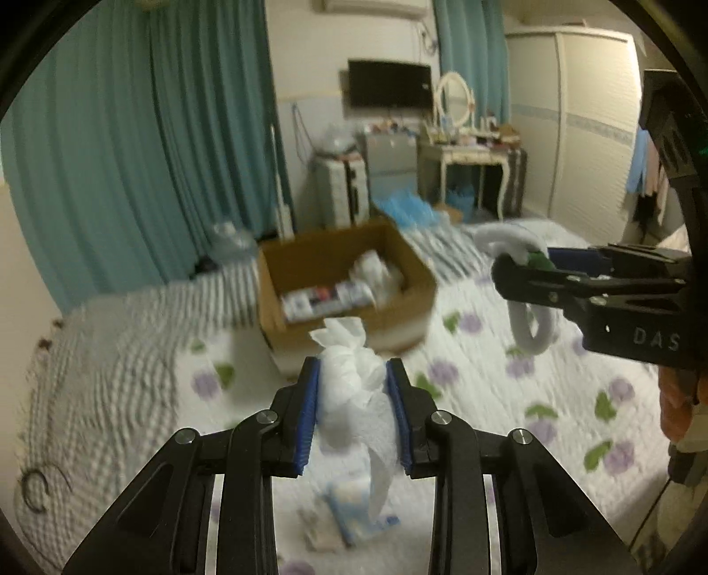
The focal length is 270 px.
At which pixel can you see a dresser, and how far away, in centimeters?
(472,157), 181.6 centimeters

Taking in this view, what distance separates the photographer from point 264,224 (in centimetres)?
219.3

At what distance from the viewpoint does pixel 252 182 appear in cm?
195.5

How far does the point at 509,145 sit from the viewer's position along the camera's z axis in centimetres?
183.6

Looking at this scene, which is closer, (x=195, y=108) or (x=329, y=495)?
(x=329, y=495)

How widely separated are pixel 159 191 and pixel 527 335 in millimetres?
2037

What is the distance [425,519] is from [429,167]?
2312 mm

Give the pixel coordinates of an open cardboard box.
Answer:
[341,283]

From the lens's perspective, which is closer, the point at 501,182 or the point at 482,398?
the point at 482,398

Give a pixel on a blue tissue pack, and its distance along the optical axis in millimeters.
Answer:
(354, 509), 206 millimeters

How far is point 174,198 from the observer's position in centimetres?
166.6

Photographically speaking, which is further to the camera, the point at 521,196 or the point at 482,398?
the point at 521,196

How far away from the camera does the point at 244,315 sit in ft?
1.489

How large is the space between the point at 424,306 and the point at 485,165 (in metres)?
2.515

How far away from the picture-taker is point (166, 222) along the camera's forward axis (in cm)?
150.6

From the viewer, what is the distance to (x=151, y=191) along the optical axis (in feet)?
4.252

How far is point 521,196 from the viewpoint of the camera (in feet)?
7.054

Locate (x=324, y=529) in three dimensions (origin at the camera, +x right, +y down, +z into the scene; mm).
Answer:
(-27, 242, 208)

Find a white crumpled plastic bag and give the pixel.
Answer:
[352,389]

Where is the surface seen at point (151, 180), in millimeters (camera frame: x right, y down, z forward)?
(-1284, -750, 1296)

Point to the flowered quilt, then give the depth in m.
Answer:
[509, 398], 0.305 m

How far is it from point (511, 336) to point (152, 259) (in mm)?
1689
